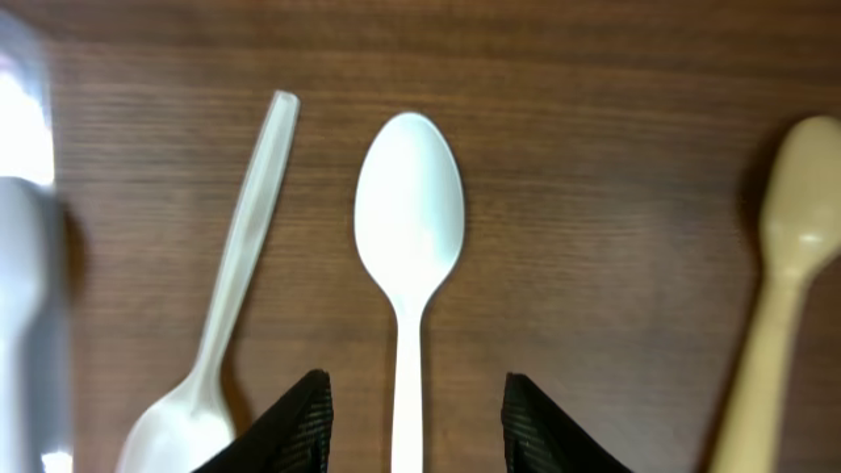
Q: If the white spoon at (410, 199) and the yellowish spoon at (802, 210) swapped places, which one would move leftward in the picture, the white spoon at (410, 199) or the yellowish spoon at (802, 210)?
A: the yellowish spoon
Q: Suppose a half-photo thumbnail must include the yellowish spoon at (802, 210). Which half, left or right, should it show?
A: right
